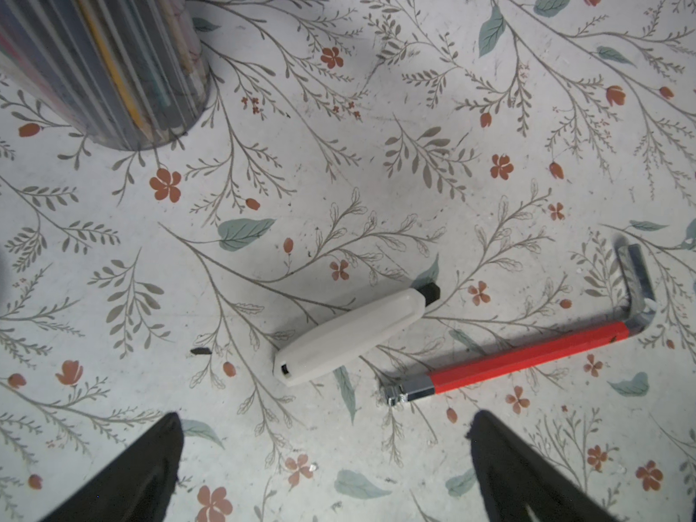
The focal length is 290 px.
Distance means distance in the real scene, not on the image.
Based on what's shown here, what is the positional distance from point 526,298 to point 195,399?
0.203m

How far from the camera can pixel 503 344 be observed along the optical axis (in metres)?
0.186

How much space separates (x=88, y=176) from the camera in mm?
154

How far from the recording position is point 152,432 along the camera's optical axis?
0.078 metres

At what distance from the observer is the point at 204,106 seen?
6.67 inches

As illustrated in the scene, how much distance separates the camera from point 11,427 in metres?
0.134

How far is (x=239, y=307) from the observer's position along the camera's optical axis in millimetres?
161

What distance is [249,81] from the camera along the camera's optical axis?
0.580ft

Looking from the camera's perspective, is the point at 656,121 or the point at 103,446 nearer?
the point at 103,446

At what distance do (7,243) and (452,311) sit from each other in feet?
0.821

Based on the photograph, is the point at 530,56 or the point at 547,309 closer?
the point at 547,309

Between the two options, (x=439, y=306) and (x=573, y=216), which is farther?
(x=573, y=216)

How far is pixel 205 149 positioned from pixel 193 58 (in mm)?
43

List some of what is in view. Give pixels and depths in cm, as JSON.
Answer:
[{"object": "red-sleeved hex key", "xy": [527, 357], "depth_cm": 17.5}]

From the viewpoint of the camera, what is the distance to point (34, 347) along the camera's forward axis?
0.140 meters

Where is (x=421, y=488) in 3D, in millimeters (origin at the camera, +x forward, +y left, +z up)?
(167, -40, -118)

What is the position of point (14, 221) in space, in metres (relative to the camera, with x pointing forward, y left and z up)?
(0.145, 0.180, 0.020)

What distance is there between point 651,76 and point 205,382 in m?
0.359
